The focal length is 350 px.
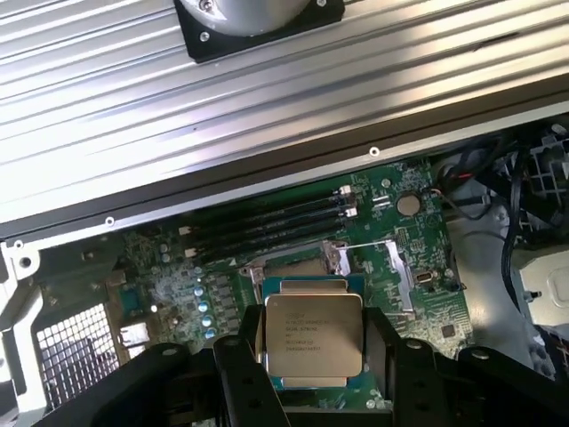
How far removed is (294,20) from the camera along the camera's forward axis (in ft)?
1.11

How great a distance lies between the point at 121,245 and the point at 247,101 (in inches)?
7.09

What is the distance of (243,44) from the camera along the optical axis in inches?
13.40

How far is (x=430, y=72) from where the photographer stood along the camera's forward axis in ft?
1.11

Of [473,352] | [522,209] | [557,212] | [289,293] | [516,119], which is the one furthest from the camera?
[522,209]

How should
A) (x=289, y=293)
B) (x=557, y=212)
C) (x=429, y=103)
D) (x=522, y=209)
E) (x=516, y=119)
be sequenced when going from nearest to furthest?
(x=289, y=293) < (x=516, y=119) < (x=557, y=212) < (x=522, y=209) < (x=429, y=103)

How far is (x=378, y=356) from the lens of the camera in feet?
0.38

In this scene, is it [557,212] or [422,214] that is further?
[422,214]

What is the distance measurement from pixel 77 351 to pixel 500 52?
448mm

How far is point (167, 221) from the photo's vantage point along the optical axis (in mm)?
327

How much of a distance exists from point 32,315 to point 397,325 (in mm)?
279

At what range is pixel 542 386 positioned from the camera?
0.08 meters

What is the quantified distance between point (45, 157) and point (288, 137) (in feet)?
0.83

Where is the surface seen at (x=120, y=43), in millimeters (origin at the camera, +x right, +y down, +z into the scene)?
(-167, -178, 353)

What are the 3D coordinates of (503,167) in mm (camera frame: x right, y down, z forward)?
(198, -45, 313)

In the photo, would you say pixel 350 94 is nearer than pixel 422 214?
No

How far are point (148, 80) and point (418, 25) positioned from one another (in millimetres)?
274

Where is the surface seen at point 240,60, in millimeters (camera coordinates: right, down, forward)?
(-43, -157, 347)

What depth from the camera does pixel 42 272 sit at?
19.3 centimetres

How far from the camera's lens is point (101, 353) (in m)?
0.28

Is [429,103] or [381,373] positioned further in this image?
[429,103]

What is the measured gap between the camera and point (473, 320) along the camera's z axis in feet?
1.08

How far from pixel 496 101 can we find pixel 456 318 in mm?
218
